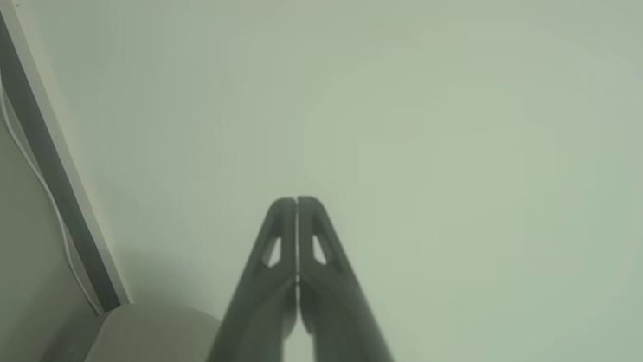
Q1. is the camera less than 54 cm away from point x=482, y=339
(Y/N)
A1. N.

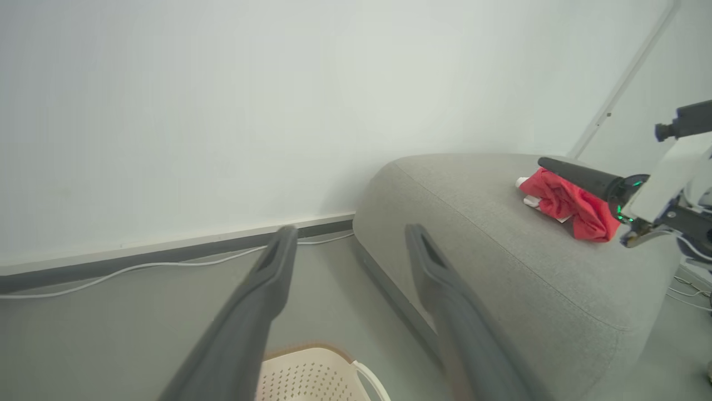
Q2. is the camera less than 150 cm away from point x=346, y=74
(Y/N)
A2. Y.

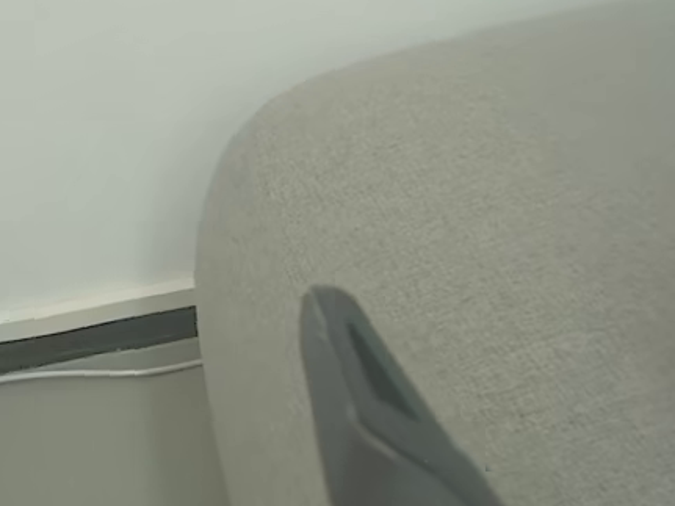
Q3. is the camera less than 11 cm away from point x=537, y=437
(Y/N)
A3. N.

